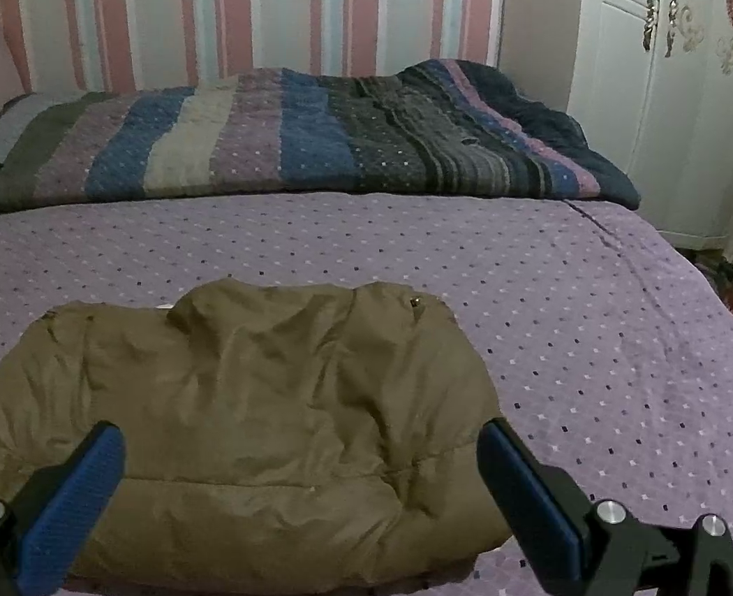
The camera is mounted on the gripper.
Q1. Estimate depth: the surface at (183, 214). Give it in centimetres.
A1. 82.6 centimetres, roughly.

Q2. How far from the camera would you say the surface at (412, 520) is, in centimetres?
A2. Depth: 31.2 centimetres.

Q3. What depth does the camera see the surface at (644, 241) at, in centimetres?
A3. Looks like 89.2 centimetres.

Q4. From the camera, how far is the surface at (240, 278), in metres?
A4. Maybe 0.678 metres.

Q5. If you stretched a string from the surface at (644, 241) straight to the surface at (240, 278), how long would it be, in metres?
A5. My estimate is 0.921 metres.

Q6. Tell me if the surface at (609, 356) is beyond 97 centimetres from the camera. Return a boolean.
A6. false

